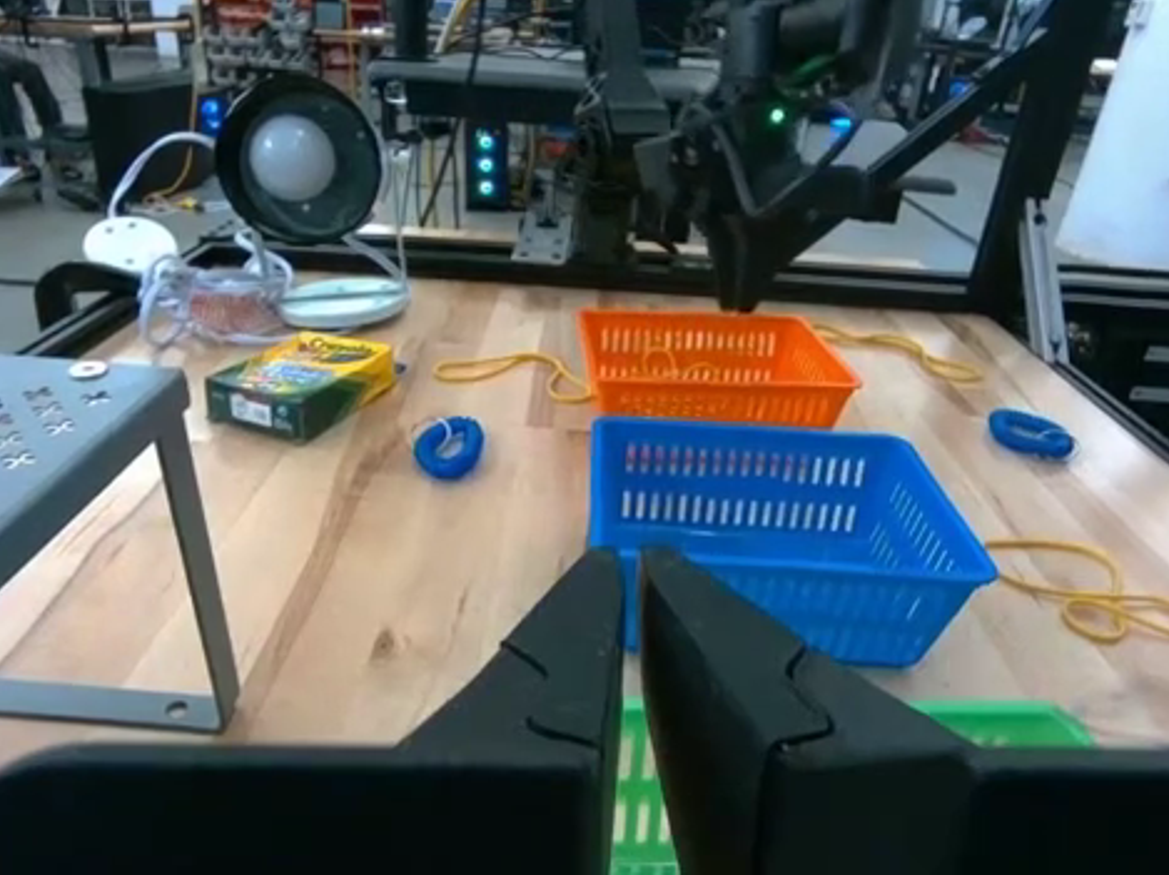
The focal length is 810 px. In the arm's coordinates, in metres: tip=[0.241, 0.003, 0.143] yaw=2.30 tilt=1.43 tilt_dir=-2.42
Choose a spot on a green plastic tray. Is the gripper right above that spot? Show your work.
Green plastic tray: pixel (1003, 724)
Spot straight below the gripper: below the image
Error right in the image ≈ 0.127 m
Error up in the image ≈ 0.080 m
Image right, in the arm's axes = (cos(yaw), sin(yaw)) = (cos(2.30), sin(2.30)) = (-0.666, 0.746)
Image up, in the arm's axes = (-sin(yaw), cos(yaw)) = (-0.746, -0.666)
Move = error right × image right + error up × image up = 0.127 × (-0.666, 0.746) + 0.080 × (-0.746, -0.666) = (-0.144, 0.041) m
New position = tip + move = (0.241, 0.003) + (-0.144, 0.041) = (0.097, 0.044) m
Distance to move = √((-0.144)² + 0.041²) = 0.150 m
Lined up (within 0.02 m)? 0.150 ≥ 0.02, so no
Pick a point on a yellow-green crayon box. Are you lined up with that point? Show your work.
Yellow-green crayon box: pixel (292, 390)
Spot straight below the gripper: below the image
Error right in the image ≈ -0.158 m
Error up in the image ≈ 0.338 m
Image right, in the arm's axes = (cos(yaw), sin(yaw)) = (cos(2.30), sin(2.30)) = (-0.666, 0.746)
Image up, in the arm's axes = (-sin(yaw), cos(yaw)) = (-0.746, -0.666)
Move = error right × image right + error up × image up = -0.158 × (-0.666, 0.746) + 0.338 × (-0.746, -0.666) = (-0.147, -0.343) m
New position = tip + move = (0.241, 0.003) + (-0.147, -0.343) = (0.094, -0.340) m
Distance to move = √((-0.147)² + (-0.343)²) = 0.373 m
Lined up (within 0.02 m)? 0.373 ≥ 0.02, so no
